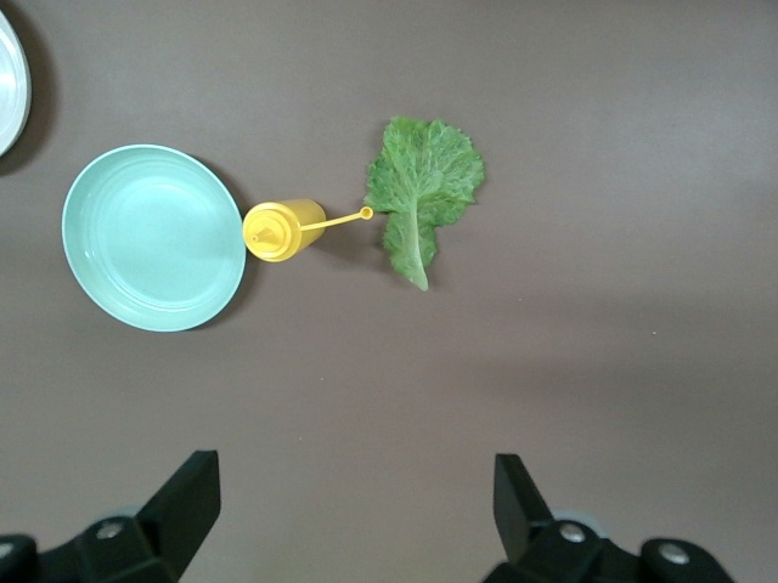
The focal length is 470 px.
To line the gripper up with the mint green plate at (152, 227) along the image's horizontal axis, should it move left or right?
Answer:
left
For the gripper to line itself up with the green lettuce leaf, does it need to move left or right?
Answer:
right
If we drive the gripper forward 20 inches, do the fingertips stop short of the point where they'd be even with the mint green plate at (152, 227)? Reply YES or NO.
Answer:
NO.
